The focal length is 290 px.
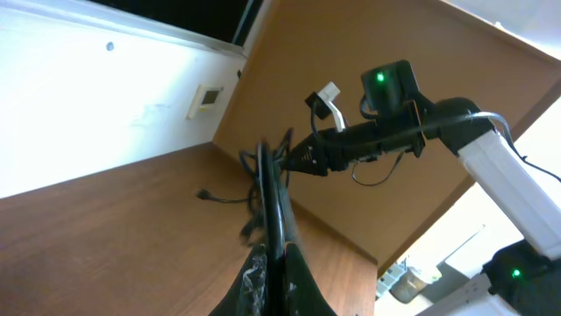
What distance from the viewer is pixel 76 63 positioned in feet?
1.71

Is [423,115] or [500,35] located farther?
[500,35]

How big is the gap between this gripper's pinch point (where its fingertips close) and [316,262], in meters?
0.82

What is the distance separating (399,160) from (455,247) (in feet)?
6.74

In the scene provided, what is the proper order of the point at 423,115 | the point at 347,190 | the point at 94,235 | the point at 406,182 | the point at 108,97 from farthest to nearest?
the point at 347,190, the point at 406,182, the point at 108,97, the point at 94,235, the point at 423,115

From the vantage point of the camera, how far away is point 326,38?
0.94m

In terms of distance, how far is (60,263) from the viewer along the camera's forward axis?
0.50 m

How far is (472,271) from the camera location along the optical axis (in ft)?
7.94

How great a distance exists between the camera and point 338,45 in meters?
0.93

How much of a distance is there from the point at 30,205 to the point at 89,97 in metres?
0.24

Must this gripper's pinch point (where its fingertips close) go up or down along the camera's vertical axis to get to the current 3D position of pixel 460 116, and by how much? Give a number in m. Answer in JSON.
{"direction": "up", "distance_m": 0.087}

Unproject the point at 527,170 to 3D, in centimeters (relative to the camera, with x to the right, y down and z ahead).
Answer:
(31.4, 1.5, 35.9)

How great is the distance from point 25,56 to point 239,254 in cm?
58.0

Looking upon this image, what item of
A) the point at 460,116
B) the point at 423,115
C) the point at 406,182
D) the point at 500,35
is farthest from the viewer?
the point at 406,182

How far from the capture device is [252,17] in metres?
1.02

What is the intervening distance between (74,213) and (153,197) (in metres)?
0.19

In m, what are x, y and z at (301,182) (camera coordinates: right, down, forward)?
(0.080, 0.090, 1.092)

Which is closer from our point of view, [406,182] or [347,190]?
[406,182]

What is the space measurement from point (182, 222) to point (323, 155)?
0.47 metres

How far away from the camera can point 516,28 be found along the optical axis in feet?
5.54

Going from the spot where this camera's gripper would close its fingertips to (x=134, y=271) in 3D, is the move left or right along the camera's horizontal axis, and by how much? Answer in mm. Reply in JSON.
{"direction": "left", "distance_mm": 286}

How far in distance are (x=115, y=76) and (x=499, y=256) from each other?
78.2cm

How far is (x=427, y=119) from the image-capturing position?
1.242ft

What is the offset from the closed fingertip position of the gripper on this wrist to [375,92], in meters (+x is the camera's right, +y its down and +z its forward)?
(0.135, -0.128, 0.309)

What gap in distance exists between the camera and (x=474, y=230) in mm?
2346

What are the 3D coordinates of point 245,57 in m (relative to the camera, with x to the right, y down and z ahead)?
(-0.130, -0.373, 1.052)

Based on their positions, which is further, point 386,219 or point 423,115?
point 386,219
